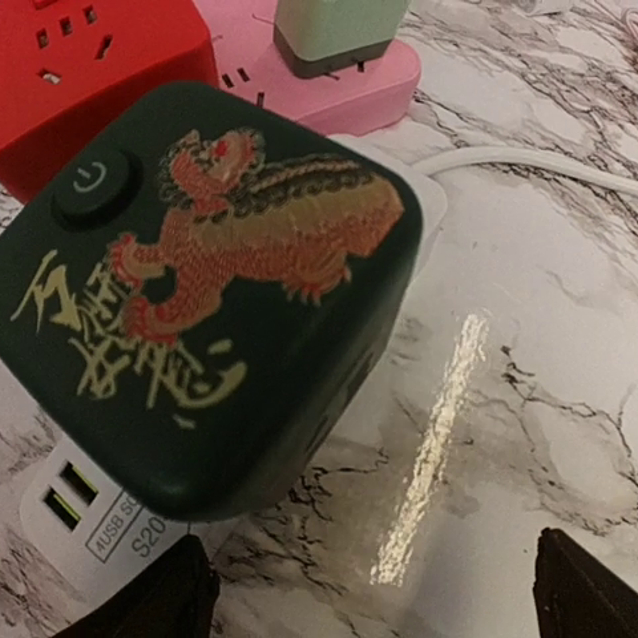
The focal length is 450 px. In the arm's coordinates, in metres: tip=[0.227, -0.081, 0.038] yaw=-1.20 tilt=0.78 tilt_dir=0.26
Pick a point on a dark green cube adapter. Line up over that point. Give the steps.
Dark green cube adapter: pixel (193, 295)
Where the gripper would land: (361, 542)
Offset right in the picture ≈ -0.028 m
Offset up in the picture ≈ 0.041 m
Picture right, in the arm's axes = (cos(yaw), sin(yaw)) = (cos(-1.20), sin(-1.20)) = (0.362, -0.932)
Picture up, in the arm's axes = (-sin(yaw), cos(yaw)) = (0.932, 0.362)
Move = offset right × picture right + offset up × picture up = -0.028 × (0.362, -0.932) + 0.041 × (0.932, 0.362) = (0.028, 0.041) m
Target = tip + move = (0.227, -0.081) + (0.028, 0.041) = (0.255, -0.040) m
Distance to move = √(0.028² + 0.041²) = 0.050 m
Already lined up (within 0.02 m)? 0.050 ≥ 0.02, so no
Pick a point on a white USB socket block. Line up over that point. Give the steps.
White USB socket block: pixel (104, 561)
Where the gripper would land: (361, 542)
Offset right in the picture ≈ -0.081 m
Offset up in the picture ≈ -0.012 m
Picture right, in the arm's axes = (cos(yaw), sin(yaw)) = (cos(-1.20), sin(-1.20)) = (0.362, -0.932)
Picture up, in the arm's axes = (-sin(yaw), cos(yaw)) = (0.932, 0.362)
Move = offset right × picture right + offset up × picture up = -0.081 × (0.362, -0.932) + (-0.012) × (0.932, 0.362) = (-0.041, 0.071) m
Target = tip + move = (0.227, -0.081) + (-0.041, 0.071) = (0.186, -0.010) m
Distance to move = √((-0.041)² + 0.071²) = 0.082 m
Already lined up (within 0.02 m)? 0.082 ≥ 0.02, so no
